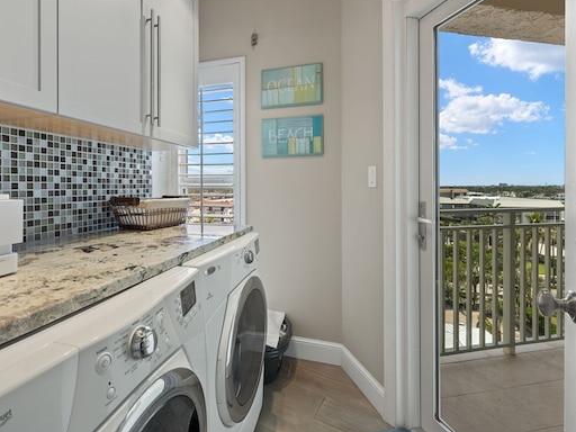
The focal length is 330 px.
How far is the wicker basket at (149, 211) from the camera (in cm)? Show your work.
Edge pixels: (108, 204), (189, 205)
Physical size: about 38.5 cm
Size in pixels = sqrt((189 - 108)^2 + (205 - 204)^2) = 81 px
Distance from the camera = focal length * physical size / size in pixels = 330 * 38.5 / 81 = 156.9 cm
